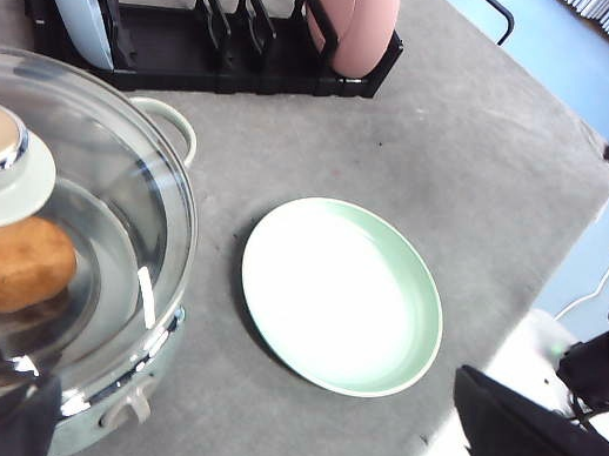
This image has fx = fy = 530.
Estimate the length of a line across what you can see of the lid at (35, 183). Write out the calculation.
True size ≈ 21.2 cm
Edges: (35, 54), (35, 373)
Size in the image = 373 − 54 = 319 px
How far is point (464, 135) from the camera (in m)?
0.730
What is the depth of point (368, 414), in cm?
47.0
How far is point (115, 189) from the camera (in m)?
0.415
